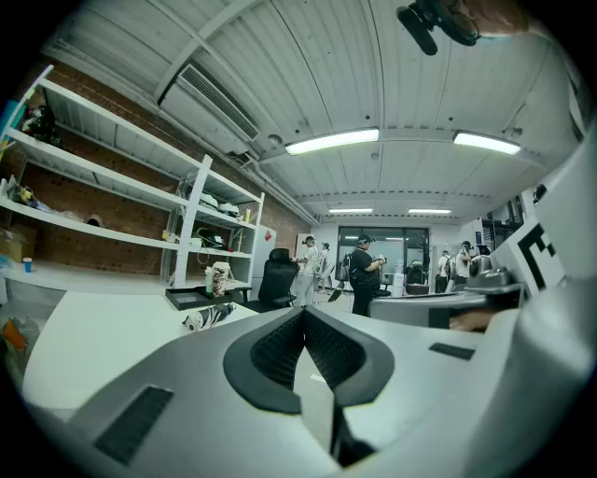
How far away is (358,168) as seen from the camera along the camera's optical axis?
2474 millimetres

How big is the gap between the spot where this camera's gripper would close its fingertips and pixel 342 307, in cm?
343.3

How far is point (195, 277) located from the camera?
1625 mm

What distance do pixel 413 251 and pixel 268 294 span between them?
5219 mm

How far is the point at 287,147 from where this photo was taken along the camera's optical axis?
167.3 centimetres

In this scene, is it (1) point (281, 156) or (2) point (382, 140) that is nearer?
(2) point (382, 140)

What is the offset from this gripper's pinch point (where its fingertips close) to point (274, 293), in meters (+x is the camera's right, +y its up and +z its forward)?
(-0.315, -0.626, 1.515)

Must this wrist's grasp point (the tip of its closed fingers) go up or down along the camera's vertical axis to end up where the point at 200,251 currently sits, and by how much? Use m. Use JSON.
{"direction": "down", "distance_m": 0.089}

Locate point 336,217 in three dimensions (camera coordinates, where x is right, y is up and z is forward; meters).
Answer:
(1.444, 0.787, 5.482)

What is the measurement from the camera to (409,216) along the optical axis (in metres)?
4.37

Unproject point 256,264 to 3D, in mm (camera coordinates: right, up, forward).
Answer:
(-665, -418, 2101)

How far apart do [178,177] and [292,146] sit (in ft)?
5.02

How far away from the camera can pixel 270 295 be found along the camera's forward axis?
1.63 m

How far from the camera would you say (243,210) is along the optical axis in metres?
2.56

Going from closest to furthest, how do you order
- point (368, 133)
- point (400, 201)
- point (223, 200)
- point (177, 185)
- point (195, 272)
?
point (368, 133)
point (177, 185)
point (195, 272)
point (223, 200)
point (400, 201)

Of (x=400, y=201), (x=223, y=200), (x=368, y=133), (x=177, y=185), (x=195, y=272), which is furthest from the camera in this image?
(x=400, y=201)

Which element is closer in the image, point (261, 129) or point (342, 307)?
point (261, 129)

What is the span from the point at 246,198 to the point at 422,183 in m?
3.55

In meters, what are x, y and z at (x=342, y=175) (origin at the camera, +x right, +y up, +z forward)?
(0.903, 1.326, 2.765)

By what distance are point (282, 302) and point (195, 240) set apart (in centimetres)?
108.6

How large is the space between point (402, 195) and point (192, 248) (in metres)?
4.07

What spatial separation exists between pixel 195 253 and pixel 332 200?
3219 mm

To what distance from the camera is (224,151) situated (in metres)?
1.86

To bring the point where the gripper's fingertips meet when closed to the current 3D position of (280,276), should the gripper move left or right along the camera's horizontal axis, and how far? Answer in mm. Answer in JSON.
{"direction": "left", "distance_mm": 252}

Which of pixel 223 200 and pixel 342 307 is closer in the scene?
pixel 223 200

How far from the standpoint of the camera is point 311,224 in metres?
5.67

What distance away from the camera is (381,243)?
15.678ft
